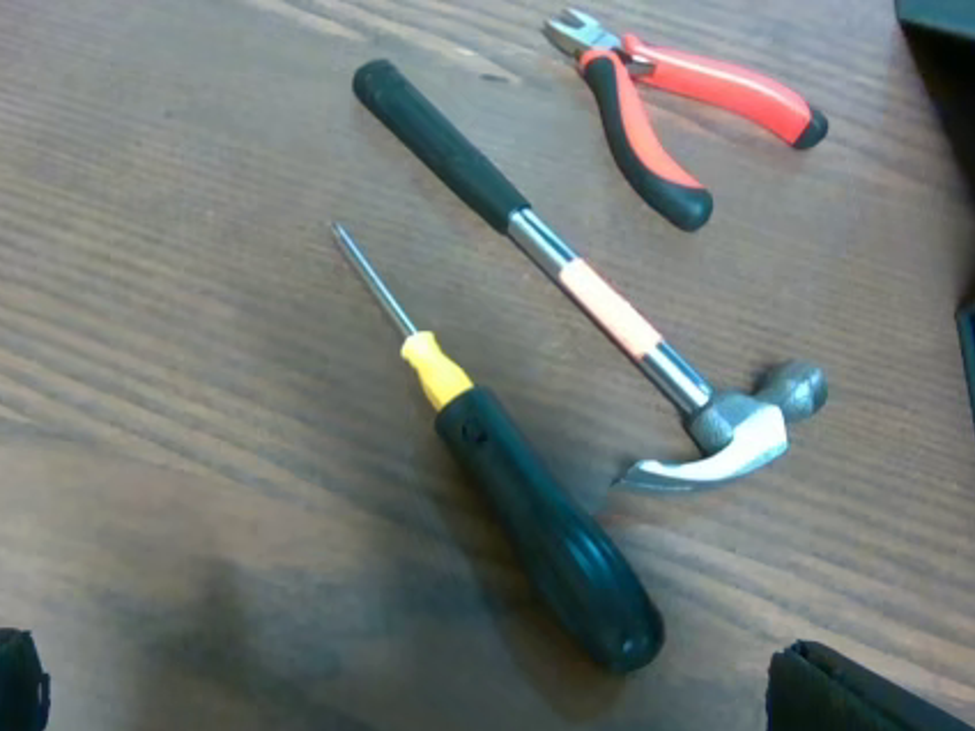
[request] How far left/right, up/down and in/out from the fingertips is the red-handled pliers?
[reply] 8 cm right, 7 cm up, 23 cm forward
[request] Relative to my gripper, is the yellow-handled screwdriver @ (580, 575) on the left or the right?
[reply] right
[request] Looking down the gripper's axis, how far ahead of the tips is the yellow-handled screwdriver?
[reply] 7 cm
